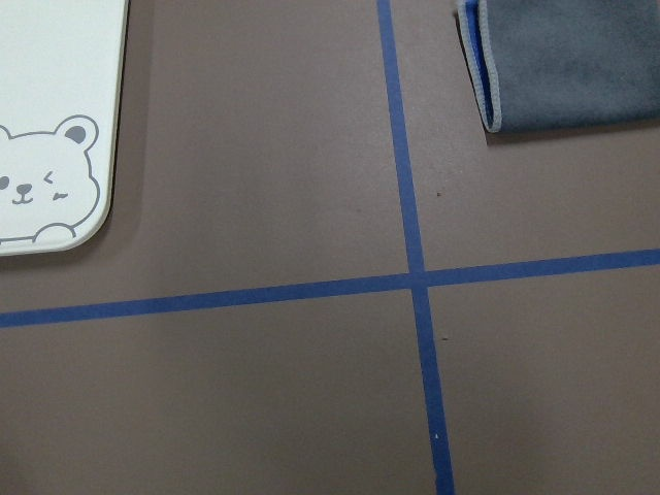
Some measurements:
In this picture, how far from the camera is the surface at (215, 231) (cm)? 32.8 cm
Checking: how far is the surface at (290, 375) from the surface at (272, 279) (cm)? 6.2 cm
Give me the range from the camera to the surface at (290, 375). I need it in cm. 29.5 cm
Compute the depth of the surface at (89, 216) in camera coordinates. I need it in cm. 33.7 cm
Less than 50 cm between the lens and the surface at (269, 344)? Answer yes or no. Yes
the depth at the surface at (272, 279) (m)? 0.314 m
